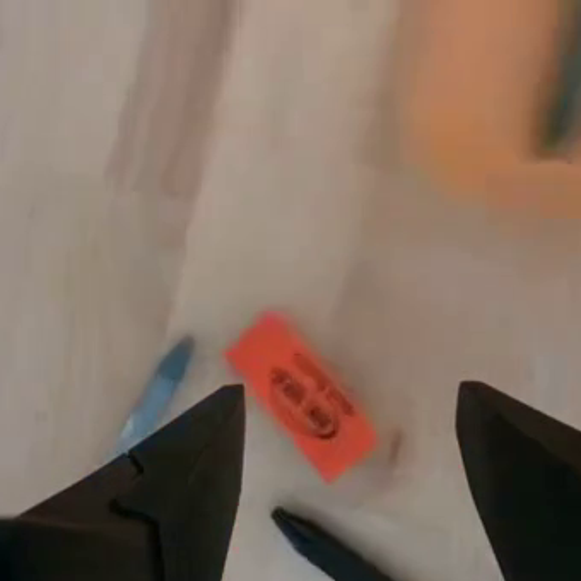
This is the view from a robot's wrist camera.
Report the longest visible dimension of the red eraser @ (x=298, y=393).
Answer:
Approximately 5.1cm.
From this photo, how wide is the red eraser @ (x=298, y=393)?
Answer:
Approximately 2.1cm.
